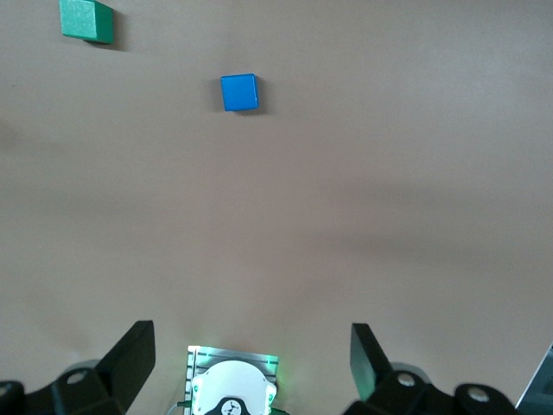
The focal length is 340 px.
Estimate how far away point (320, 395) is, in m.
0.762
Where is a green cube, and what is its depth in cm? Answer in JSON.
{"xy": [87, 19], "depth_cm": 45.7}
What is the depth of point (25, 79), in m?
0.528
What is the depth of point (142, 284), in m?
0.658
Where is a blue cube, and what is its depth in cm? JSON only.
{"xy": [238, 86], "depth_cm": 48.4}
